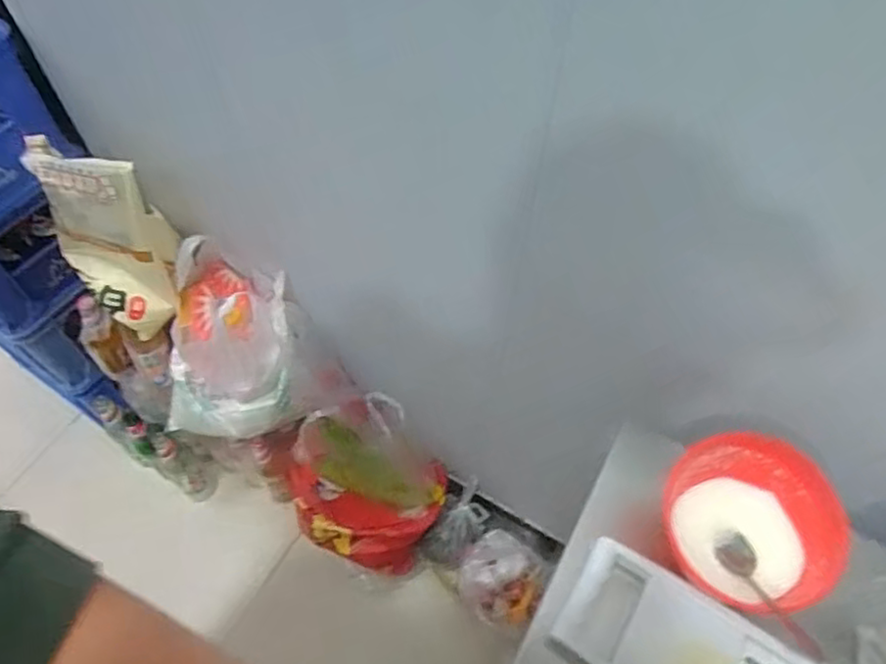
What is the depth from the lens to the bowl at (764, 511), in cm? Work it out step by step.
Opposite edges: (662, 523), (850, 523)
Actual size across the line of sight ≈ 16.6 cm
Apparent size = 850 - 662 = 188 px
Focal length ≈ 660 px
Distance = focal length × actual size / apparent size = 660 × 16.6 / 188 = 58.3 cm
